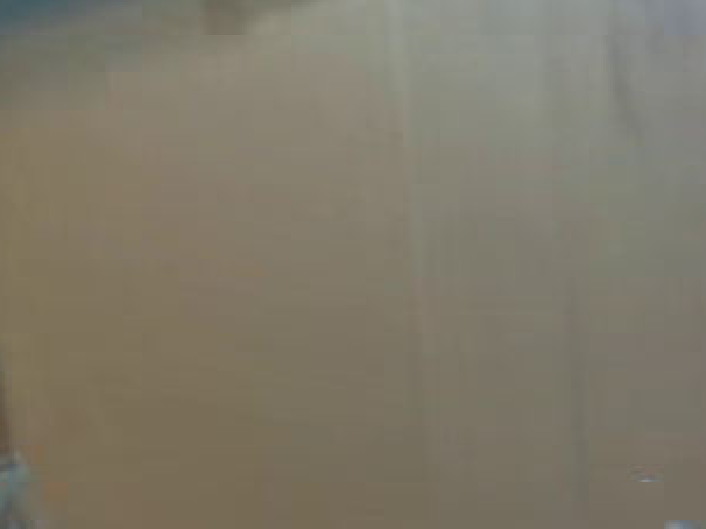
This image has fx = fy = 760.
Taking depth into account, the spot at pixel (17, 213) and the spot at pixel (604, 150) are 0.76 m apart.
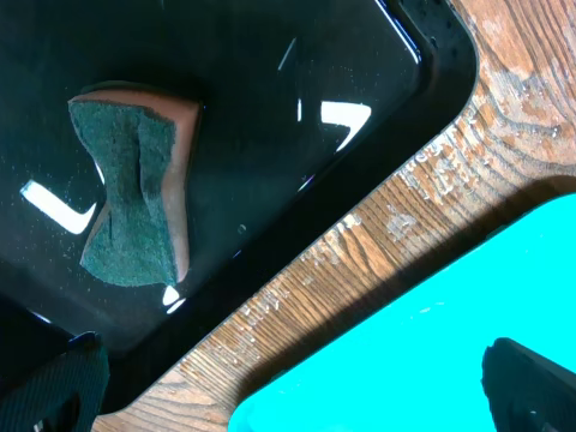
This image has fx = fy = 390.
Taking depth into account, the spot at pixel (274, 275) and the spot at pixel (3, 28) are 0.16 m apart.
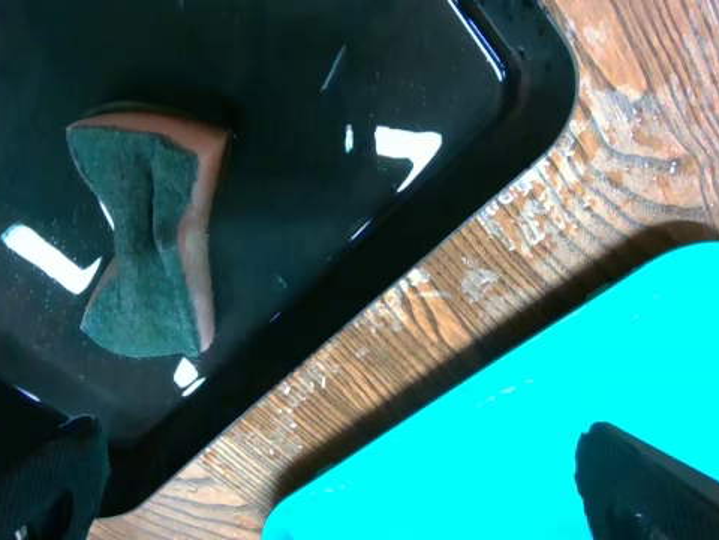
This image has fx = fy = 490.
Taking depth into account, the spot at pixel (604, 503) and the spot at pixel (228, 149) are 0.16 m apart.
